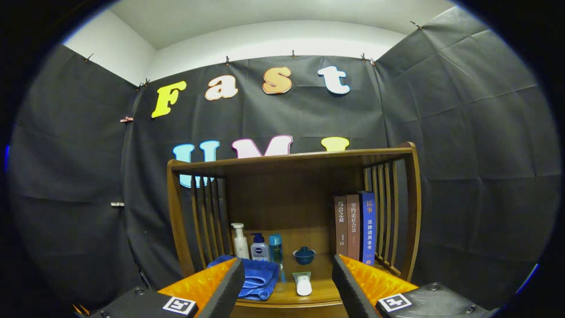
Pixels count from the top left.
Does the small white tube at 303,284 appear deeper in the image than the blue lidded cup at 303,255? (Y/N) N
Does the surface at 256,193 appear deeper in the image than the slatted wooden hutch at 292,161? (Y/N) Y
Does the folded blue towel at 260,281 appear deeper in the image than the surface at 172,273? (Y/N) N
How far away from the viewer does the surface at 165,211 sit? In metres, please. Around 1.006 m.
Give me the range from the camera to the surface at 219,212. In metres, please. Roughly 0.622 m from the viewpoint.
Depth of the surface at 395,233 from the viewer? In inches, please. 16.1 in from the camera.
